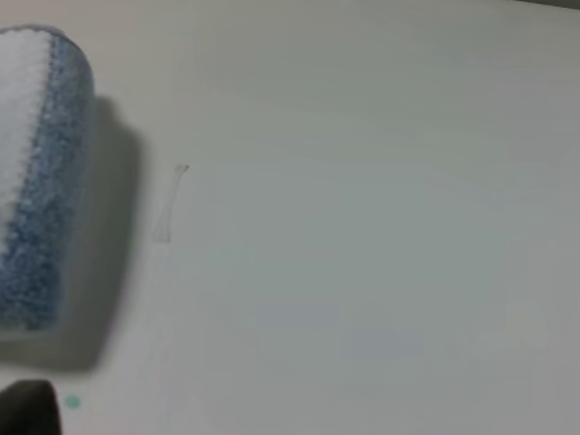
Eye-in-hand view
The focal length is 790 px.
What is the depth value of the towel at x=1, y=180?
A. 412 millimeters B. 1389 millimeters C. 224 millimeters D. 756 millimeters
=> A
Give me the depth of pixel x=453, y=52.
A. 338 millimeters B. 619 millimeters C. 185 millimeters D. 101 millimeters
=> B
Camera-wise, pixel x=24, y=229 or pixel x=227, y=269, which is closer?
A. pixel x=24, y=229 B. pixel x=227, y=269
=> A
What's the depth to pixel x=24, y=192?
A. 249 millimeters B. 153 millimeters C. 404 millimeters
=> C
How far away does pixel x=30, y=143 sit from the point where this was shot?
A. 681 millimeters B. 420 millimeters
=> B
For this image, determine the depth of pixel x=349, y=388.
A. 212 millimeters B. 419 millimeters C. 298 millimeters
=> B
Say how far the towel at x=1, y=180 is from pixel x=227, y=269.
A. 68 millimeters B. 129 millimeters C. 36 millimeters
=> B
